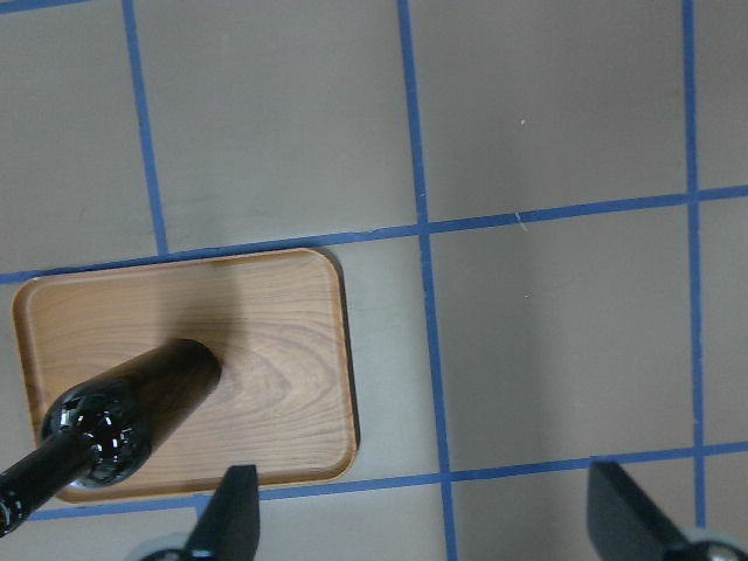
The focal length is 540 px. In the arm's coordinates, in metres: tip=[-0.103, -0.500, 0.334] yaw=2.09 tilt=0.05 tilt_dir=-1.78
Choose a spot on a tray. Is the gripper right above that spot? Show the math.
Tray: pixel (278, 414)
Spot straight below the gripper: (408, 315)
Error right in the picture ≈ -0.124 m
Error up in the picture ≈ -0.093 m
Picture right, in the arm's axes = (cos(yaw), sin(yaw)) = (cos(2.09), sin(2.09)) = (-0.496, 0.868)
Picture up, in the arm's axes = (-sin(yaw), cos(yaw)) = (-0.868, -0.496)
Move = error right × picture right + error up × picture up = -0.124 × (-0.496, 0.868) + (-0.093) × (-0.868, -0.496) = (0.142, -0.062) m
Target = tip + move = (-0.103, -0.500) + (0.142, -0.062) = (0.039, -0.562) m
Length of the move = √(0.142² + (-0.062)²) = 0.155 m
Lined up (within 0.02 m)? 0.155 ≥ 0.02, so no
